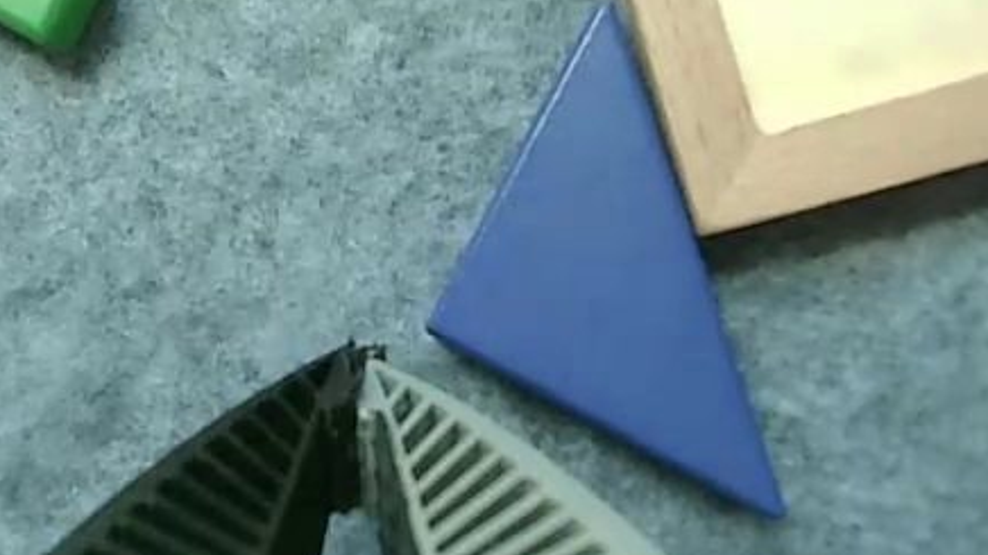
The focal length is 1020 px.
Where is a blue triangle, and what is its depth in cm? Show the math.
Location: (608, 282)
Opposite edges: (442, 341), (701, 256)
Span in the image = √((701 − 442)² + (341 − 256)²) = 273 px
Real span ≈ 3.3 cm
Distance from the camera = focal length × real span ÷ span in the image = 1020 × 3.3 ÷ 273 = 12.3 cm
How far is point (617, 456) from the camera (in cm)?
12.9
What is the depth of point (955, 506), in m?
0.123
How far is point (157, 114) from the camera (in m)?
0.142
